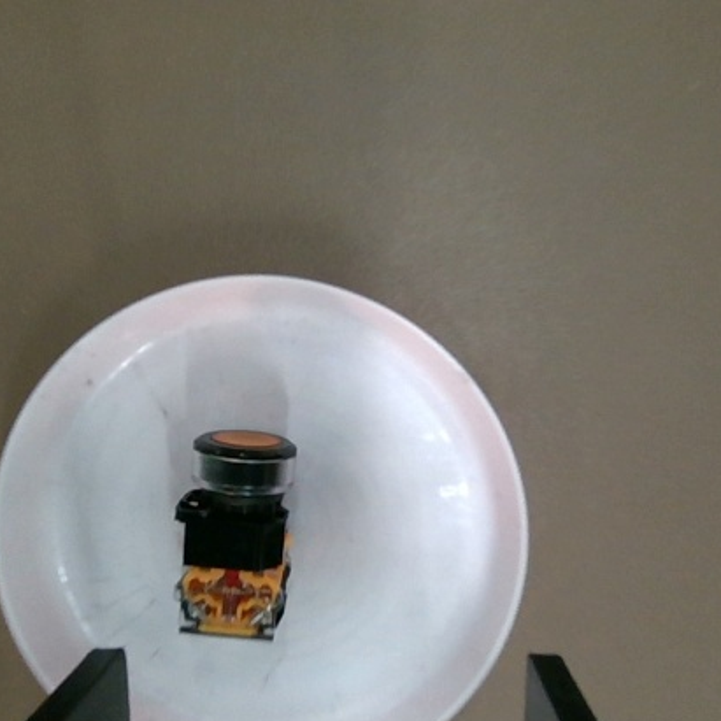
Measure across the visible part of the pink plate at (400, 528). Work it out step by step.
Physical size ≈ 18.5 cm
Opposite edges: (58, 361), (463, 706)
Size in pixels = √((463 - 58)² + (706 - 361)²) = 532 px
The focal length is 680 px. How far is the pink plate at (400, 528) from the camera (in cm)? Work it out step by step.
Distance from the camera = focal length × physical size / size in pixels = 680 × 18.5 / 532 = 23.6 cm
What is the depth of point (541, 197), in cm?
24.0
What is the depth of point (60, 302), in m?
0.236
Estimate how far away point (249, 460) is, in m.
0.218
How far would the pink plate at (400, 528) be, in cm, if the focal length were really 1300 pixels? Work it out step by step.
Distance from the camera = focal length × physical size / size in pixels = 1300 × 18.5 / 532 = 45.2 cm
